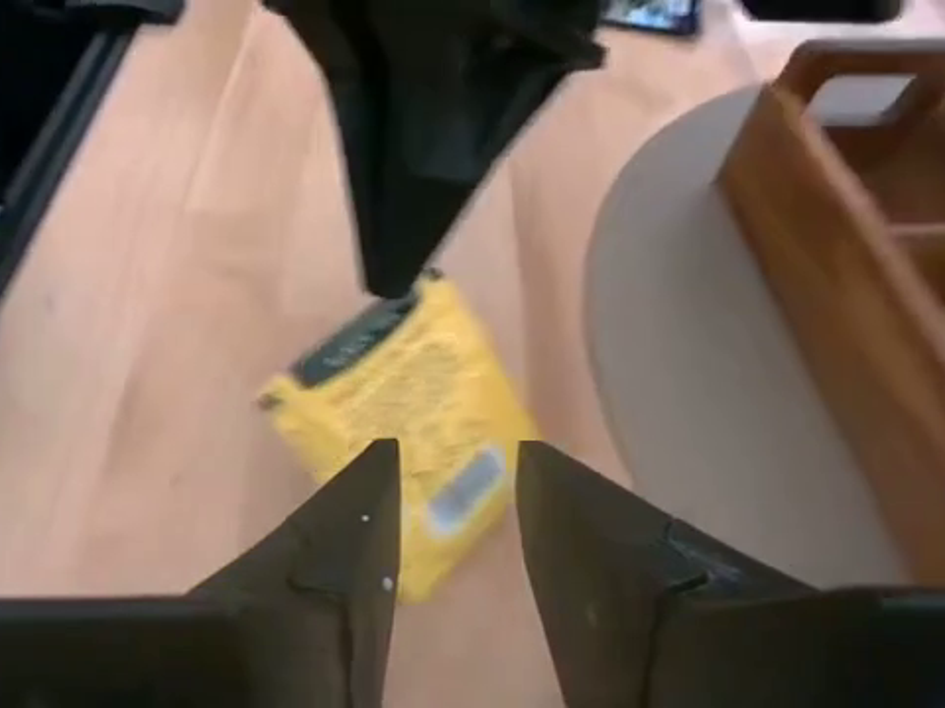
For the gripper to line up with the wooden tray @ 855,189, what vertical move in the tool frame is needed?
0.034 meters up
Give the horizontal offset in the image from the fingertips to the wooden tray @ 855,189.
0.140 meters to the right
In which direction and by how much should the end effector translate sideways to align with the yellow tea bag @ 400,380?
0.012 meters to the left
What's the approach-axis offset to the wooden tray @ 855,189 from the fingertips?
0.124 meters
